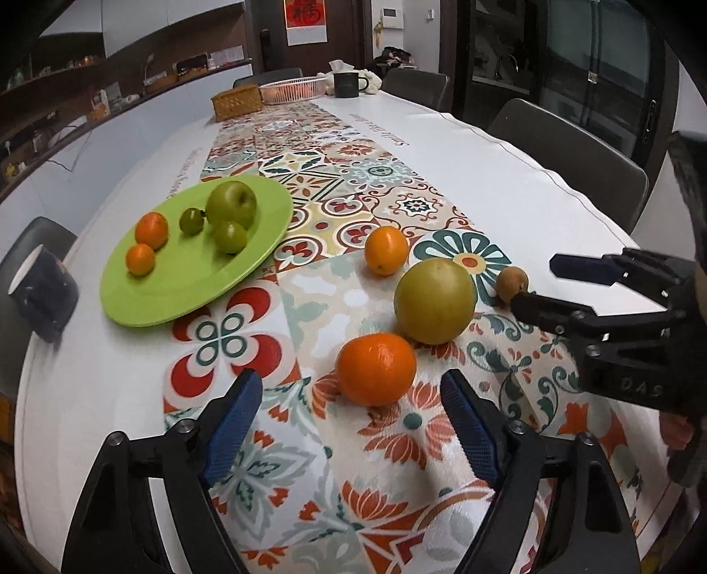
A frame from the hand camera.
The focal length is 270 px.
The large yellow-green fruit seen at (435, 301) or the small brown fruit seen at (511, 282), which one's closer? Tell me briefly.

The closer one is the large yellow-green fruit.

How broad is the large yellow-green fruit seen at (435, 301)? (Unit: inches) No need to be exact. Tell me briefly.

I'd estimate 2 inches.

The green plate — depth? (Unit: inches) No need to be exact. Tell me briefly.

I'd say 7 inches.

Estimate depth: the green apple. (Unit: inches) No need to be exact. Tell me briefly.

Close to 8 inches.

